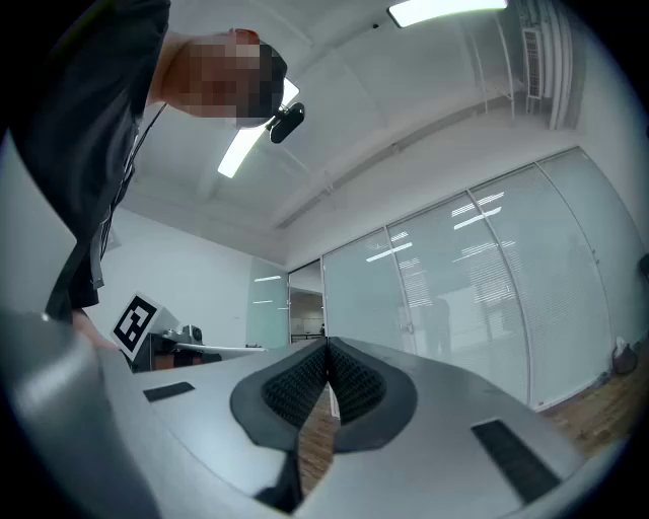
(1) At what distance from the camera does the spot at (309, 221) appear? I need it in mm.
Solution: Around 2679 millimetres.
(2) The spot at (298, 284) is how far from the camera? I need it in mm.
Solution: Looks like 2442 millimetres.
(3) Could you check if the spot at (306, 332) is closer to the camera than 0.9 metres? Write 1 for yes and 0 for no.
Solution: 0
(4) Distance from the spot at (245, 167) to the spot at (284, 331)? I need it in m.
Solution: My estimate is 2.51 metres.
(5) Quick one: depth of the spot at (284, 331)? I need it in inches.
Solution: Looks like 87 inches.
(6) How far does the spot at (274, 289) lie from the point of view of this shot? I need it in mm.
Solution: Maybe 2359 millimetres.
